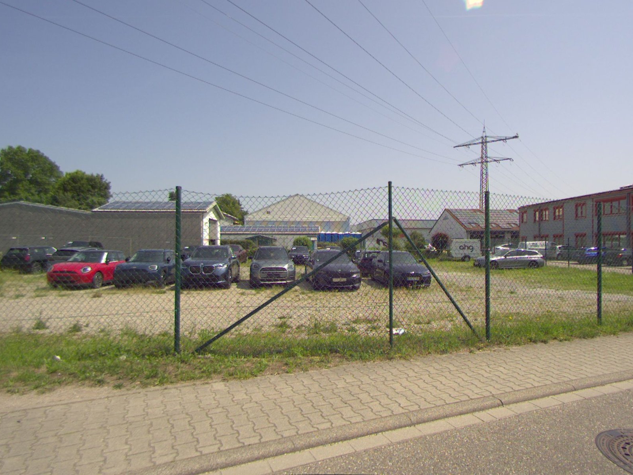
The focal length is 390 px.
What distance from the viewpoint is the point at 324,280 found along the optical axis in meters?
14.9

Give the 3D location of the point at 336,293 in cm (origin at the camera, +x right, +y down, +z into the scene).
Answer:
(74, 188, 1367)

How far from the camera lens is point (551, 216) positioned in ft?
150

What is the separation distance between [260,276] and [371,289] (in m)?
4.32

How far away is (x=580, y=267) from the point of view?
23.0m

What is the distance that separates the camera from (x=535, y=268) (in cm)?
2253

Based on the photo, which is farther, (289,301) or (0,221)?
(0,221)

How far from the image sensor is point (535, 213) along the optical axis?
160 ft

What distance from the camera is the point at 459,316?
940 centimetres

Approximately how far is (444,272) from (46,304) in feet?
58.8

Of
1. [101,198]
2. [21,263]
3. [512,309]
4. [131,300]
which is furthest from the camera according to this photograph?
[101,198]

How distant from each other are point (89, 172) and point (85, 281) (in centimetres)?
7429

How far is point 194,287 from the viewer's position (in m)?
14.7

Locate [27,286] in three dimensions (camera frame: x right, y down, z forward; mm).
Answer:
(-10664, 1753, 14881)

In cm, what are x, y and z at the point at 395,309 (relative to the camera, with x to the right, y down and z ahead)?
(211, 184, 1019)

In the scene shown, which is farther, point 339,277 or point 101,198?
point 101,198

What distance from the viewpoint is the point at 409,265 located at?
15561 mm

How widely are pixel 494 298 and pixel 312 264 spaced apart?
9.74 metres

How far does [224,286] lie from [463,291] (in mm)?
8899

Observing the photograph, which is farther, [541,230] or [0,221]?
[541,230]

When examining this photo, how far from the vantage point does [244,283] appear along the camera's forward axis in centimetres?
1624

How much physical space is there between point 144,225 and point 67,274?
2366cm

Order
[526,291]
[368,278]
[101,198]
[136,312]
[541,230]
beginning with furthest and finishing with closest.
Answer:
[101,198], [541,230], [368,278], [526,291], [136,312]
